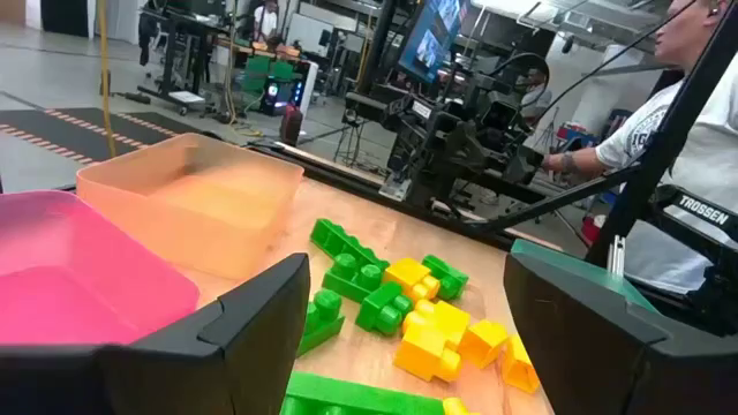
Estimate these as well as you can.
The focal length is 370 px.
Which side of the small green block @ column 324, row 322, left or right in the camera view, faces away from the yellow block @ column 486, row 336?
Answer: Left
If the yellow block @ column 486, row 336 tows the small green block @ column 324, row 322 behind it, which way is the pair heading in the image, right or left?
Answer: Right
